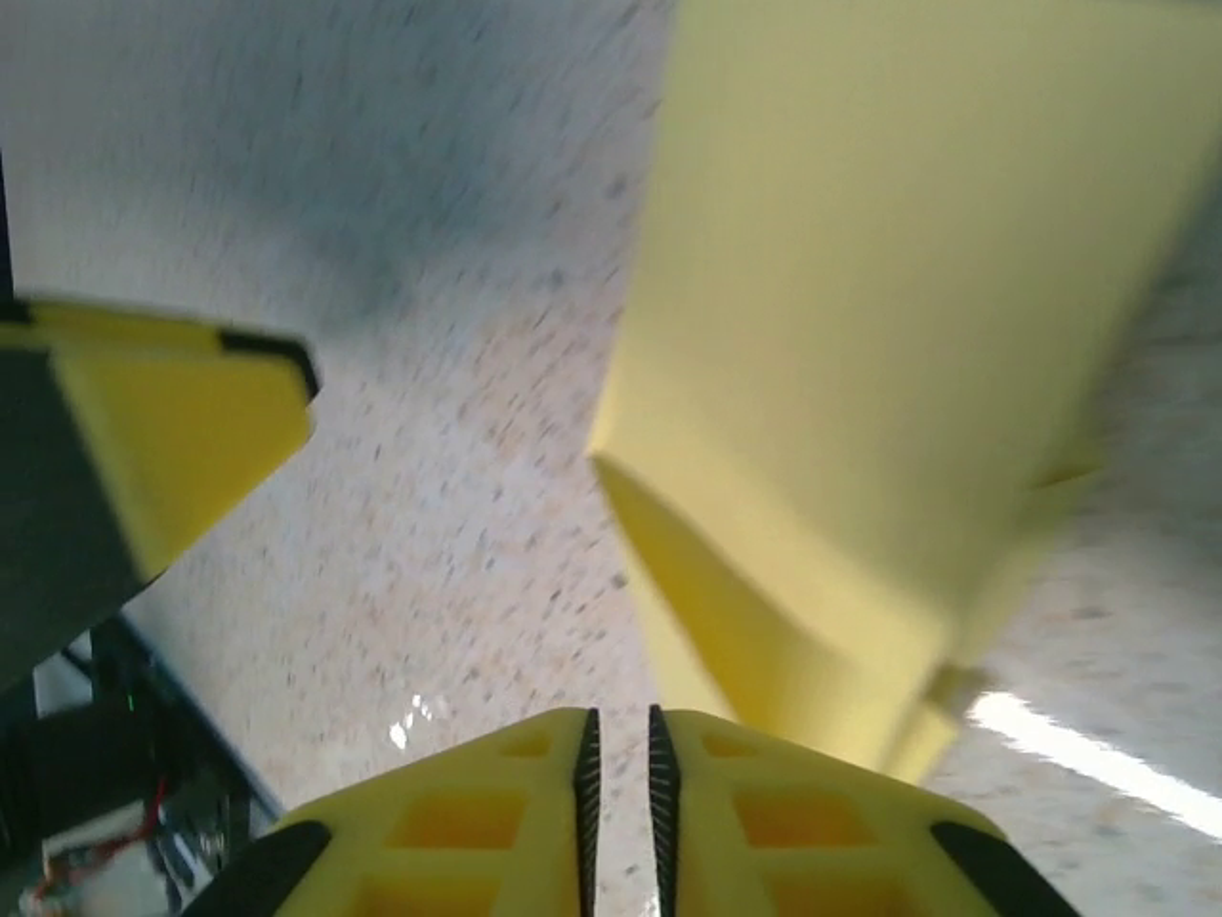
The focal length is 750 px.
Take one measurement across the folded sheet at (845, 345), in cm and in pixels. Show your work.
Physical size ≈ 9.1 cm
Edge pixels: (629, 300), (1087, 396)
Apparent size = √((1087 − 629)² + (396 − 300)²) = 468 px
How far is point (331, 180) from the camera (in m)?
0.239
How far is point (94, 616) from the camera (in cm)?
10.9
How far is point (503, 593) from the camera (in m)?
0.211
